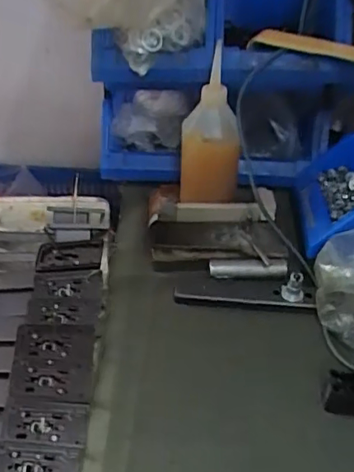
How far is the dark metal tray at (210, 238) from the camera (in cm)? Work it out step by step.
Endpoints: (151, 251), (287, 252)
Physical span ≈ 16.8 cm
Apparent span = √((287 − 151)² + (252 − 251)²) = 136 px
Focal length ≈ 540 px
Depth = focal length × physical span / apparent span = 540 × 16.8 / 136 = 66.7 cm
